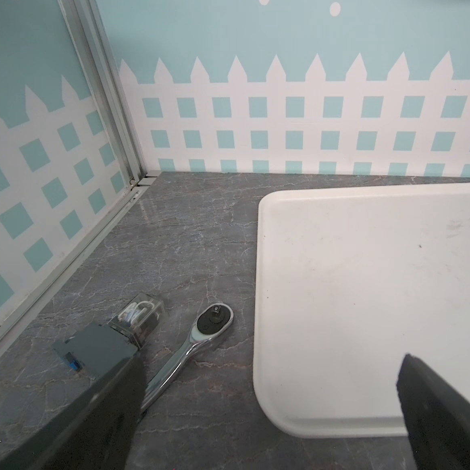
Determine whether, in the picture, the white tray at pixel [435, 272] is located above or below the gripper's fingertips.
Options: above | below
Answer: above
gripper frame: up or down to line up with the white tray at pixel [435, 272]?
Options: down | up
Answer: down
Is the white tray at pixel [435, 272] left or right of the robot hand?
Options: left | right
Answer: right
